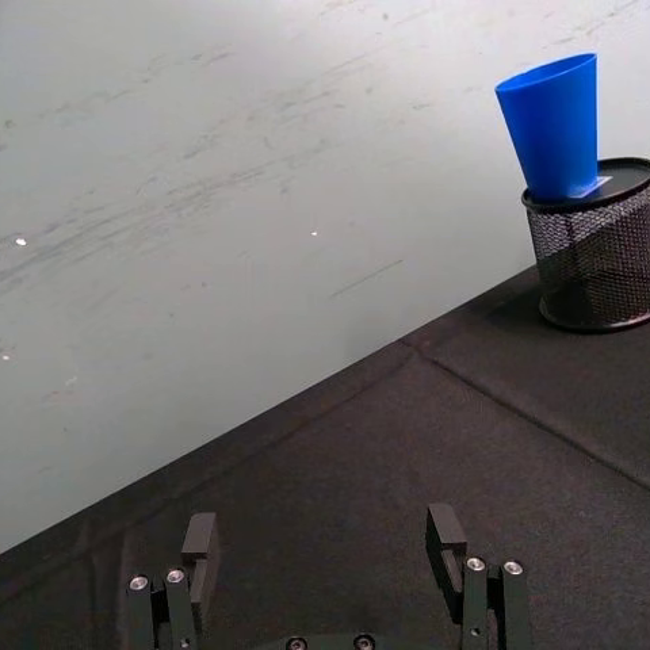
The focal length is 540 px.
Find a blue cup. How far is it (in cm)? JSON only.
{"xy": [547, 102], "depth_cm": 33.2}
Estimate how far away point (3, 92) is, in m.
0.551
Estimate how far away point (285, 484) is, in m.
0.360
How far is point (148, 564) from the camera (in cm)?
34.1
